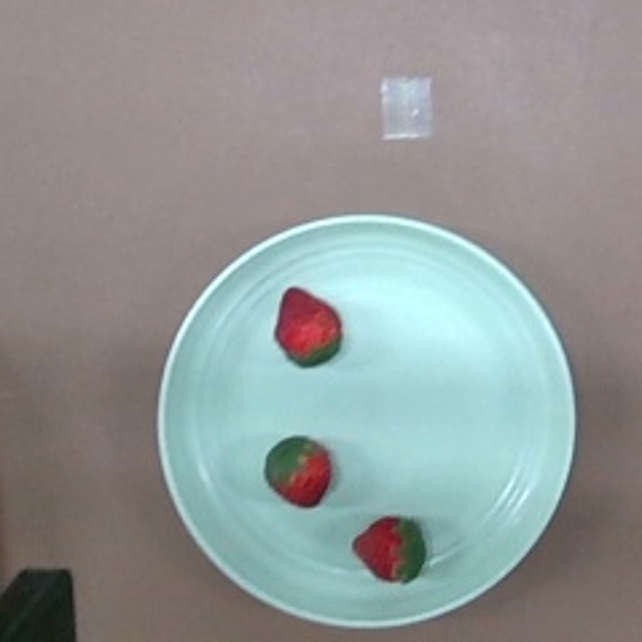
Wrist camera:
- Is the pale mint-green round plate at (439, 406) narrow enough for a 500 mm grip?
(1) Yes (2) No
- 1
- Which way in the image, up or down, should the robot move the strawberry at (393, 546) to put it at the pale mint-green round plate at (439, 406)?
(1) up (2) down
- 1
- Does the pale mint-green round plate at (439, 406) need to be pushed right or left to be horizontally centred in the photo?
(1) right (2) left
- 2
